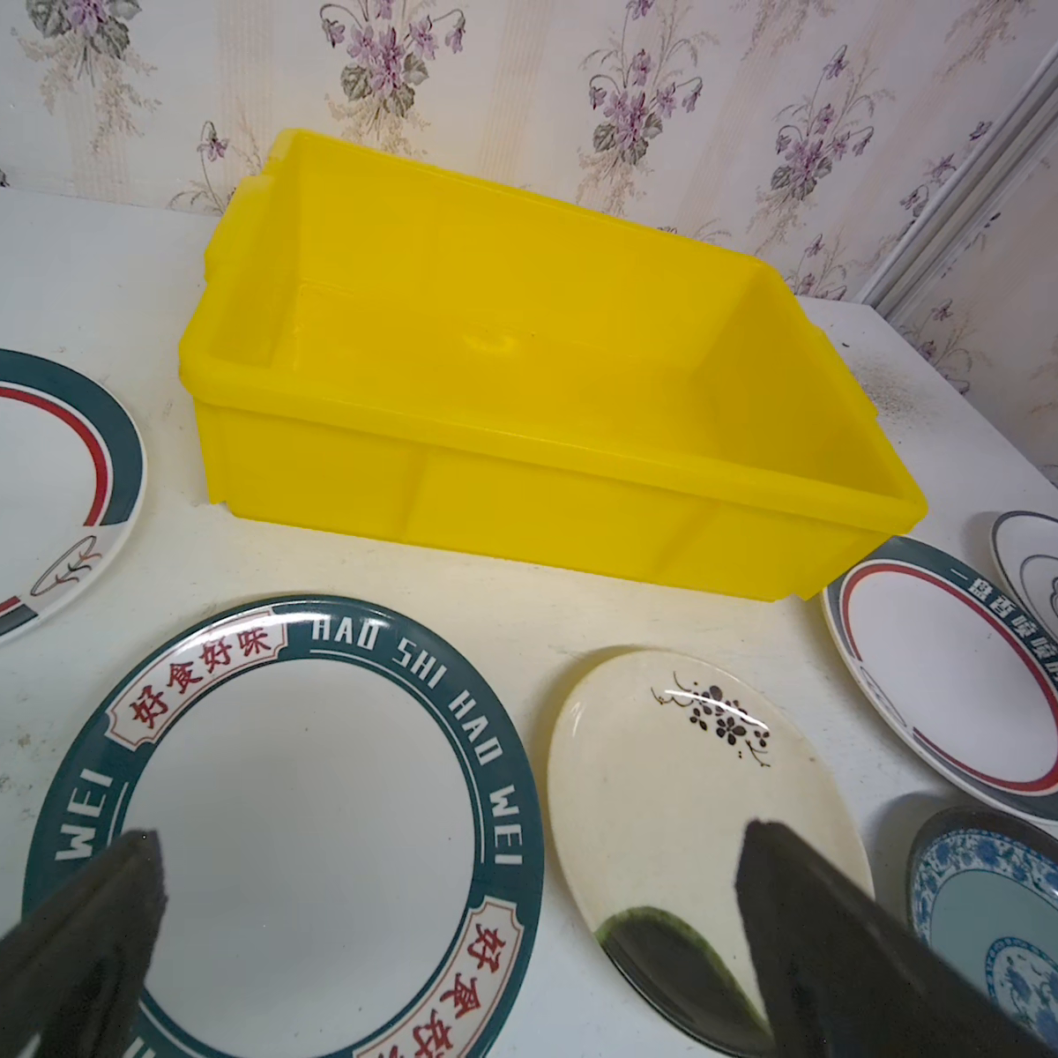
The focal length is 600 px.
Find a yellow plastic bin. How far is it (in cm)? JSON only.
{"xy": [480, 368], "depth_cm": 43.7}
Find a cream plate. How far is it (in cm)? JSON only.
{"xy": [681, 758], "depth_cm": 29.1}
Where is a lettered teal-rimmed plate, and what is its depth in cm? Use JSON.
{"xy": [957, 666], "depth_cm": 38.2}
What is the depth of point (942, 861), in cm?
28.8
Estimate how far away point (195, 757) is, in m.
0.234
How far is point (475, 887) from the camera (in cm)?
22.9
